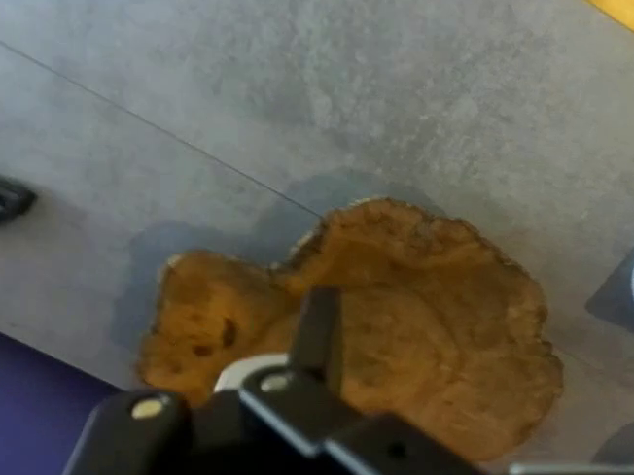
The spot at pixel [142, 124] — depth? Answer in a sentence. The camera sees the spot at pixel [142, 124] at a depth of 52.7cm.
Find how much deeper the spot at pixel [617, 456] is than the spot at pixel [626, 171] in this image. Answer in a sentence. The depth gap between the spot at pixel [626, 171] and the farther spot at pixel [617, 456] is 10.4cm.
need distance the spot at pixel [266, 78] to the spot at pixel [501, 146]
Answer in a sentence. The straight-line distance between the spot at pixel [266, 78] and the spot at pixel [501, 146] is 17.3cm.
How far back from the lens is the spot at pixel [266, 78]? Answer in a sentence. The camera is separated from the spot at pixel [266, 78] by 50.2cm.
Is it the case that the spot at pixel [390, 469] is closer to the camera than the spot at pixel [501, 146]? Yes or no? Yes
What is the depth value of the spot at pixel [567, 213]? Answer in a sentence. Looking through the camera, the spot at pixel [567, 213] is about 51.8cm away.
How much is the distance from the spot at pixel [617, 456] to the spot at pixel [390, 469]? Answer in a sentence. From the spot at pixel [617, 456] to the spot at pixel [390, 469] it is 59.8cm.
